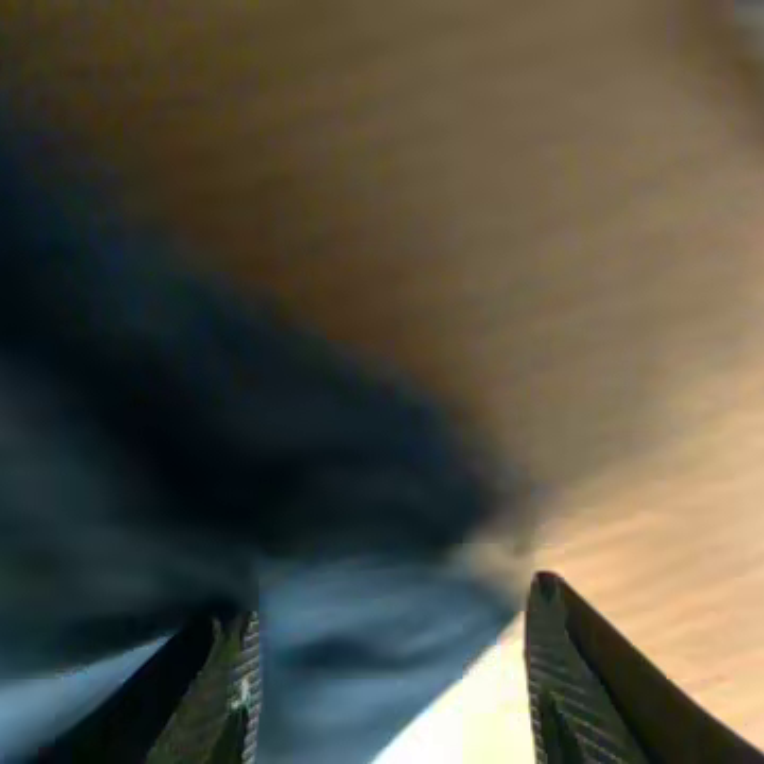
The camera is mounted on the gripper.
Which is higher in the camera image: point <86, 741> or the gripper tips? The gripper tips are higher in the camera image.
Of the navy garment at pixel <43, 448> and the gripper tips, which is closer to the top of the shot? The navy garment at pixel <43, 448> is closer to the top edge than the gripper tips.
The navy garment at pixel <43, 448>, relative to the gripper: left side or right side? Looks like left.
